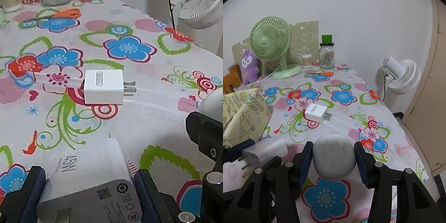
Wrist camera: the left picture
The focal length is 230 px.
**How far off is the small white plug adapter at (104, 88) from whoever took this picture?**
25.2 cm

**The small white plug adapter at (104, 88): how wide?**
4.4 cm

